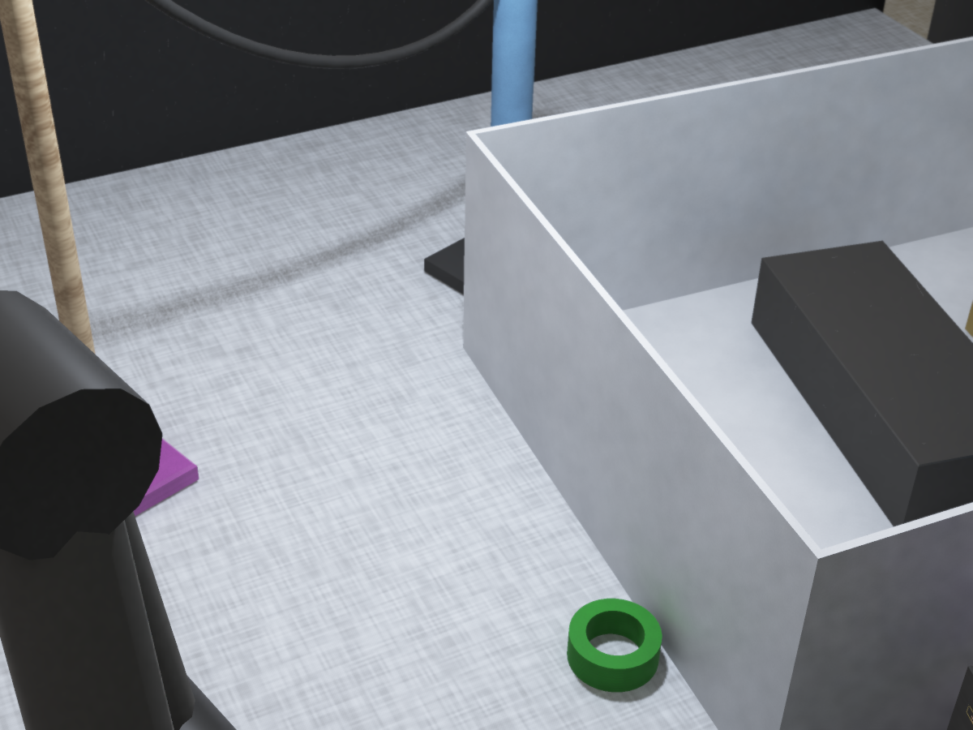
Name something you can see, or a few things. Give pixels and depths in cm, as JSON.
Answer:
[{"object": "box", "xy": [876, 371], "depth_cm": 91.6}]

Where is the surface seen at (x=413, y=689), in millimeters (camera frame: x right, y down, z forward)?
(-39, 174, 787)

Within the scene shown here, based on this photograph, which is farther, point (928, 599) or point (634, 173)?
point (634, 173)

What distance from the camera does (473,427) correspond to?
958 mm

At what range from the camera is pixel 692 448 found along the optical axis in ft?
2.373

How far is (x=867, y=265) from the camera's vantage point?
3.311ft

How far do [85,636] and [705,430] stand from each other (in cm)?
32.6

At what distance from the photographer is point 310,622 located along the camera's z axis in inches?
32.40

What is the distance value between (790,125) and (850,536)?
302 mm

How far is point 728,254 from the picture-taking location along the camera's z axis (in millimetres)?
1069

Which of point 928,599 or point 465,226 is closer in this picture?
point 928,599

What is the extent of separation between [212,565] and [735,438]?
1.118 feet

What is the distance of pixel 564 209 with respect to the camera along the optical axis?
0.984 metres

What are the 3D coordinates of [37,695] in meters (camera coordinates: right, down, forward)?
(-0.152, 0.112, 0.499)

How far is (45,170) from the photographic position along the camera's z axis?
30.26 inches

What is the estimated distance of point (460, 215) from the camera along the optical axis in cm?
116.2

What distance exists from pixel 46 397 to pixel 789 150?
0.697m

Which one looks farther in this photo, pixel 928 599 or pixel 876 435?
pixel 876 435
